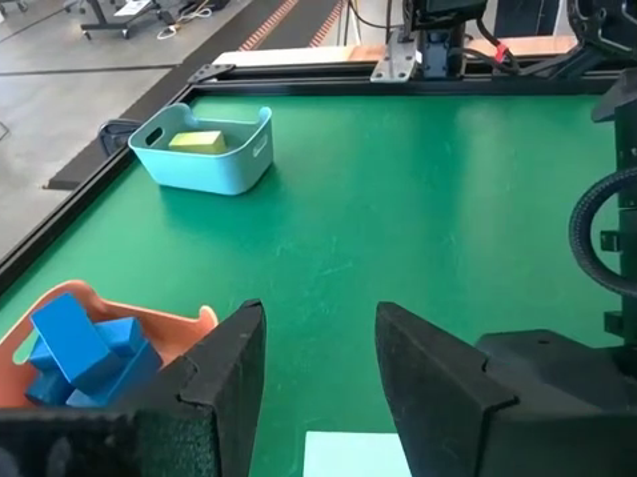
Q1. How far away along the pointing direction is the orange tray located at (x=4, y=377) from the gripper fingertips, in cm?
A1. 14.9 cm

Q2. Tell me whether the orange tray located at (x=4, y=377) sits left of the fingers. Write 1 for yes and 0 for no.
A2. 1

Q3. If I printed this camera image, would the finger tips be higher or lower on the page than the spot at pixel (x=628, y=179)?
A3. lower

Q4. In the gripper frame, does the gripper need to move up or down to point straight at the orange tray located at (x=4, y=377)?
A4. down

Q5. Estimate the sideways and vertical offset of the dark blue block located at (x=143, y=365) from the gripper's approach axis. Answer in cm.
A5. 11.0 cm to the left / 13.2 cm down

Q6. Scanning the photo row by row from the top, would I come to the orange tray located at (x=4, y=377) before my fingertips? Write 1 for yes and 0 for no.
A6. 0

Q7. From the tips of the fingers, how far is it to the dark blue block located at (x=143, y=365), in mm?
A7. 237 mm

